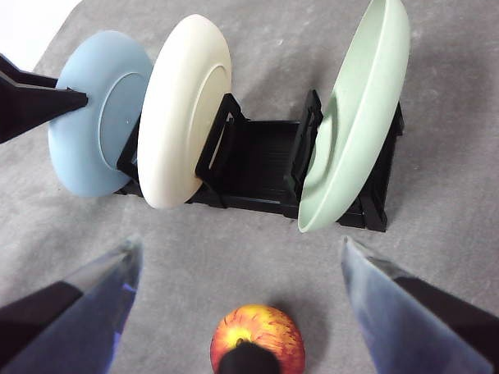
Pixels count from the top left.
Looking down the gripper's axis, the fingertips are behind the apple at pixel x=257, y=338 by 101 mm.
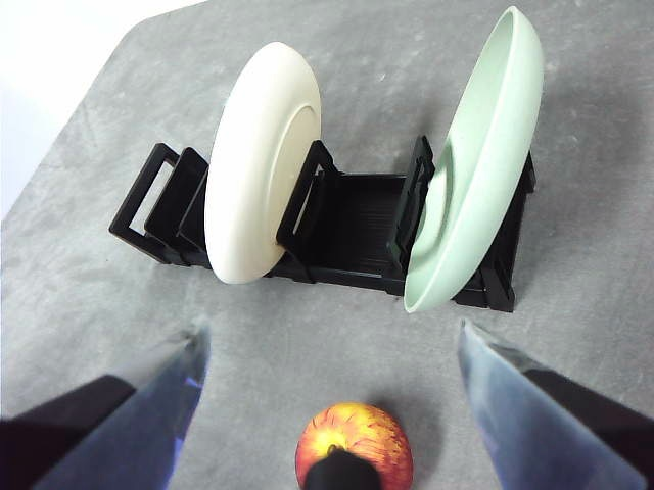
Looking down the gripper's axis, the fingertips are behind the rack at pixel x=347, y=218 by 310 mm.
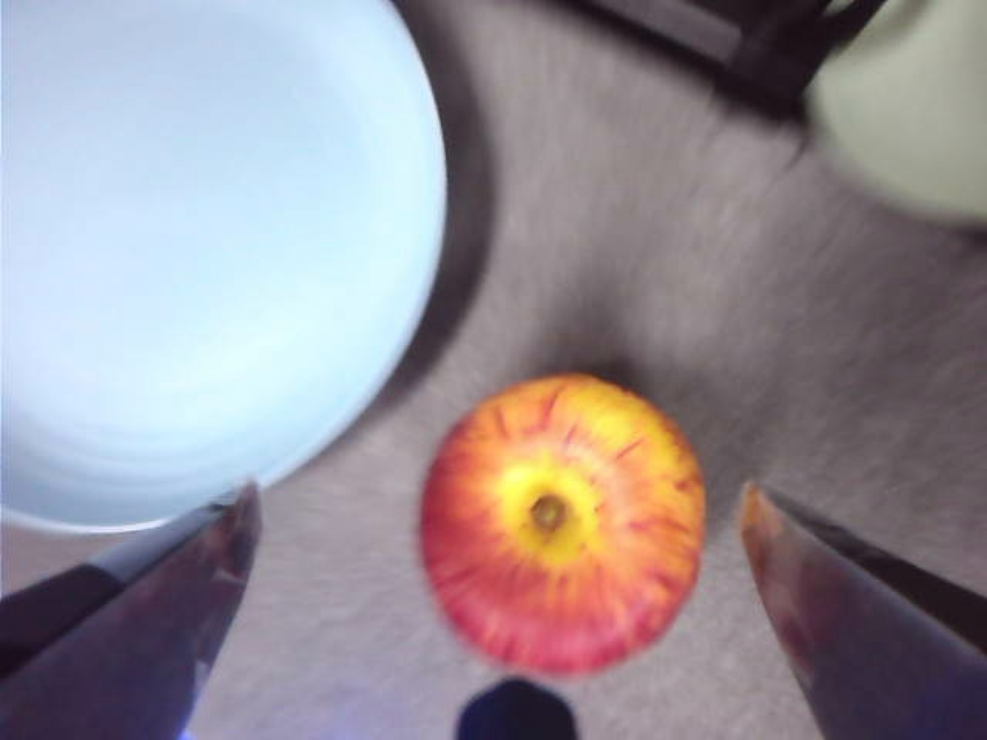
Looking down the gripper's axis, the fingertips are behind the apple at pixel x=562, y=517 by 12 mm.
